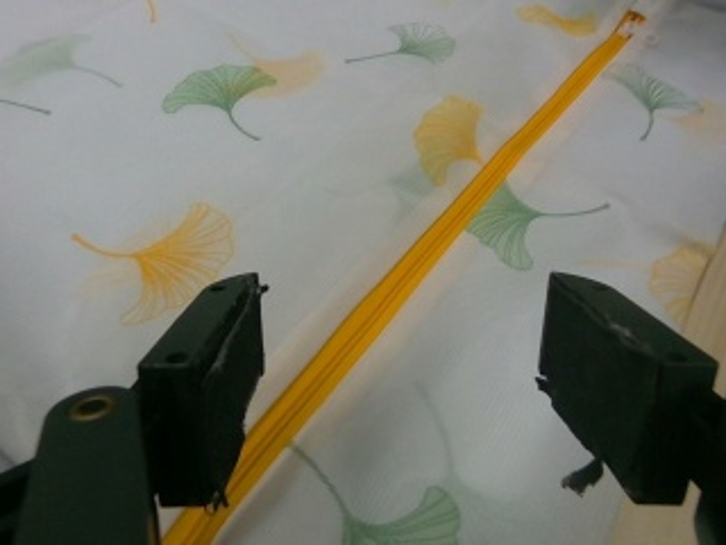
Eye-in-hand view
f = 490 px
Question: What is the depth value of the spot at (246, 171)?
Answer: About 0.213 m

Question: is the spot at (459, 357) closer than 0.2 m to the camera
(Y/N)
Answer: Y

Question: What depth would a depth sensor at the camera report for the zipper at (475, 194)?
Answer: About 0.214 m

